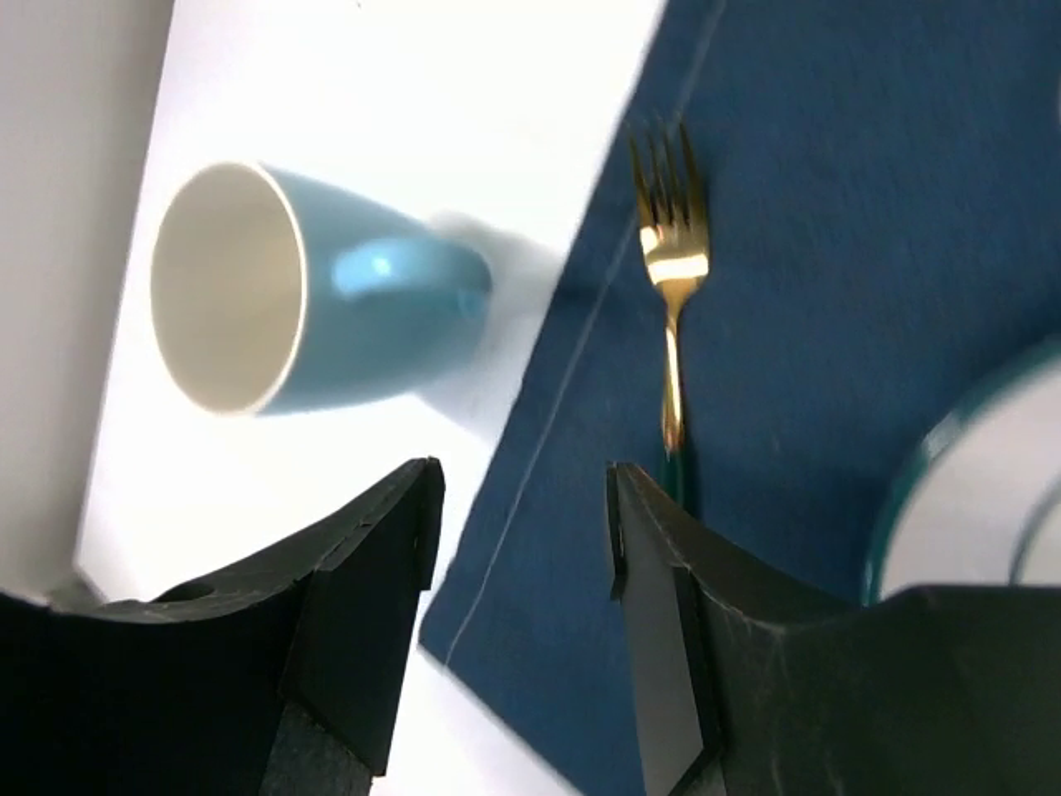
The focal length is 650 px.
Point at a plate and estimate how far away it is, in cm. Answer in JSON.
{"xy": [970, 514], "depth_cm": 18.0}
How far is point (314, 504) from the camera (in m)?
0.334
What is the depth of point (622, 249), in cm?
23.6
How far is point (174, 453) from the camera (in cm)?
40.0
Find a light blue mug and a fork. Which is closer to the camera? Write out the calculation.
Light blue mug: pixel (304, 297), depth ≈ 18.0 cm
Fork: pixel (672, 206), depth ≈ 22.5 cm
Comparison: 18.0 < 22.5
Closer to the camera: light blue mug
